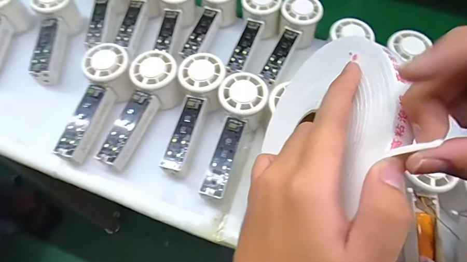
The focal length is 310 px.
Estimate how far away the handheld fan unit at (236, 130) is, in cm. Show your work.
Edges: (245, 71), (221, 199)
Actual size ≈ 15.1 cm
Apparent size = √((245 - 221)² + (199 - 71)²) = 130 px
Distance = focal length · actual size / apparent size = 310 · 15.1 / 130 = 36.0 cm
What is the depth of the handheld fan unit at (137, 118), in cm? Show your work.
Edges: (166, 52), (120, 171)
Actual size ≈ 15.8 cm
Apparent size = √((166 - 120)² + (171 - 52)²) = 128 px
Distance = focal length · actual size / apparent size = 310 · 15.8 / 128 = 38.3 cm
